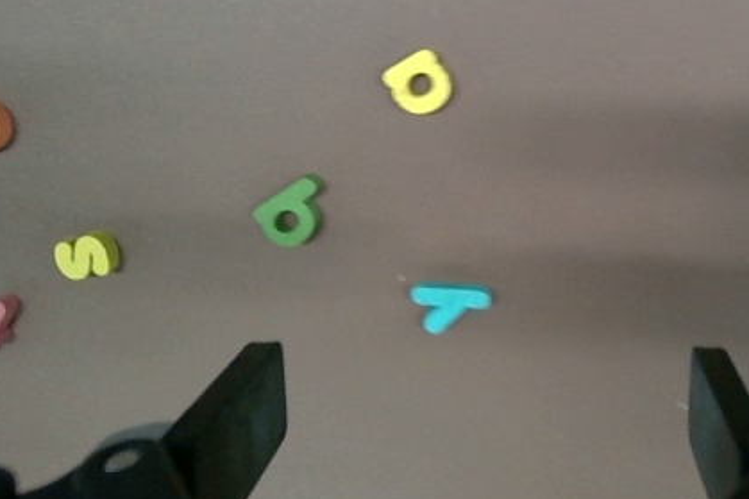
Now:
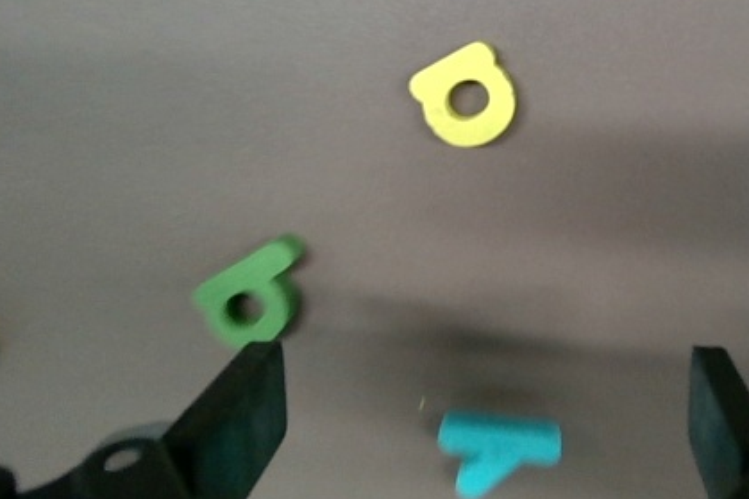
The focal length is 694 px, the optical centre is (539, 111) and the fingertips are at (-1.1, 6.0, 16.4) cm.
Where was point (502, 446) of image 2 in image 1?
[454, 300]
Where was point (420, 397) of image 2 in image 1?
[400, 272]
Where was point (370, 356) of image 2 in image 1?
[369, 248]
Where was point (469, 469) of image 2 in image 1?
[432, 314]
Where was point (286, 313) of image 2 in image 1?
[314, 223]
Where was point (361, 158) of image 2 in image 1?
[354, 123]
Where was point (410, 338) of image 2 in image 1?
[394, 237]
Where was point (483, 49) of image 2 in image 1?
[429, 53]
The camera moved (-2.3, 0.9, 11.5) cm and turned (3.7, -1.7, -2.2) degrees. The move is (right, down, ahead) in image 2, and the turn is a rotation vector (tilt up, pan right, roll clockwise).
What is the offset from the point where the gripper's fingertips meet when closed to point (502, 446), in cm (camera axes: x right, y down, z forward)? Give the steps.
Match in image 1: (454, 300)
Lens distortion: small
Corrected for the turn = (454, 300) rotated by (-3.7, 1.7, 2.2) degrees = (465, 345)
Shift in y = 345 - 446 = -101 px
Pixels from centre = 345 - 111 = 234 px
Depth = (focal length * move down - pixels from centre * move ahead) / shift = (694 * 0.9 - 234 * 11.5) / (-101) = (624.6 - 2691) / (-101) = -2066.4 / (-101) = 20.5 cm
Right of the camera = (x - centre x) * depth / focal length = (502 - 539) * 20.5 / 694 = -1.1 cm
Down from the camera = (y - centre y) * depth / focal length = (446 - 111) * 20.5 / 694 = 9.9 cm
From the fingertips = (right, down, depth) - fingertips = (-1.1, 9.9, 20.5) - (-1.1, 6.0, 16.4) = (0.0, 3.9, 4.1) cm
Is that point where the fingertips would close? no
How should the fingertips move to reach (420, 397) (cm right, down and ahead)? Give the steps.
Match in image 1: (400, 272)
Lens distortion: small
Corrected for the turn = (400, 272) rotated by (-3.7, 1.7, 2.2) degrees = (412, 314)
Shift in y = 314 - 397 = -83 px
Pixels from centre = 314 - 111 = 203 px
Depth = (focal length * move down - pixels from centre * move ahead) / shift = (694 * 0.9 - 203 * 11.5) / (-83) = (624.6 - 2334.5) / (-83) = -1709.9 / (-83) = 20.6 cm
Right of the camera = (x - centre x) * depth / focal length = (420 - 539) * 20.6 / 694 = -3.5 cm
Down from the camera = (y - centre y) * depth / focal length = (397 - 111) * 20.6 / 694 = 8.5 cm
From the fingertips = (right, down, depth) - fingertips = (-3.5, 8.5, 20.6) - (-1.1, 6.0, 16.4) = (-2.4, 2.5, 4.2) cm
Is that point where the fingertips would close? no
